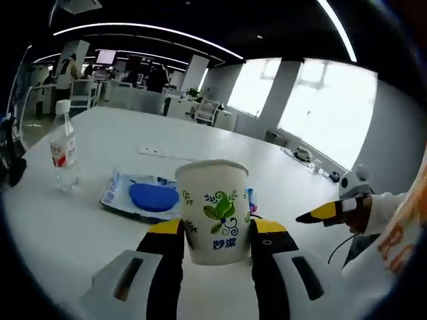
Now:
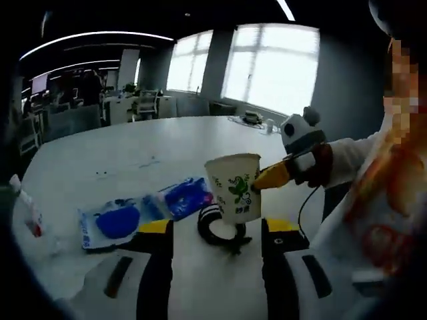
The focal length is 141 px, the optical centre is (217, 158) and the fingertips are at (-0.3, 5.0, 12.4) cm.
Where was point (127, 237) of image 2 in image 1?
[157, 213]
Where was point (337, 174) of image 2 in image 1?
[373, 223]
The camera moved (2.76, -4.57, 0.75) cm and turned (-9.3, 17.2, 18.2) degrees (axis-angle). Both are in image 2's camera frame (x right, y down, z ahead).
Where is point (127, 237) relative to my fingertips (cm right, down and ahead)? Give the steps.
In image 1: (157, 213)
Lens distortion: too large to triangulate
Estimated depth ≈ 20.2 cm
Right of the camera ≈ -17.6 cm
Down from the camera ≈ 15.6 cm
Offset = (right, down, depth) - fingertips = (-17.6, 15.6, 20.2) - (-0.3, 5.0, 12.4) = (-17.3, 10.6, 7.8) cm
Between the fingers? no
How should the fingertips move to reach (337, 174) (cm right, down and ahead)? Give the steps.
In image 1: (373, 223)
Lens distortion: too large to triangulate
Estimated depth ≈ 18.7 cm
Right of the camera ≈ 22.1 cm
Down from the camera ≈ 3.0 cm
Offset = (right, down, depth) - fingertips = (22.1, 3.0, 18.7) - (-0.3, 5.0, 12.4) = (22.4, -2.0, 6.3) cm
Between the fingers? no
